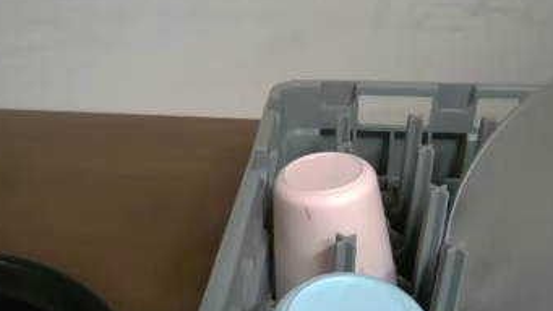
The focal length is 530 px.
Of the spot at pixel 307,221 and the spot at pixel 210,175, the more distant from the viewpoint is the spot at pixel 210,175.
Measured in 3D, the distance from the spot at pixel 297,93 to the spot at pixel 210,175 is 13 centimetres.
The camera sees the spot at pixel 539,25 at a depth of 56 centimetres.
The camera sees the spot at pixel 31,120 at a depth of 65 centimetres.
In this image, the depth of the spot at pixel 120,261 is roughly 40 centimetres.
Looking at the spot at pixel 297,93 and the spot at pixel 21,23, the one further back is the spot at pixel 21,23.
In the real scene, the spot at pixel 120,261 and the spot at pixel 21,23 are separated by 38 centimetres, point to point.
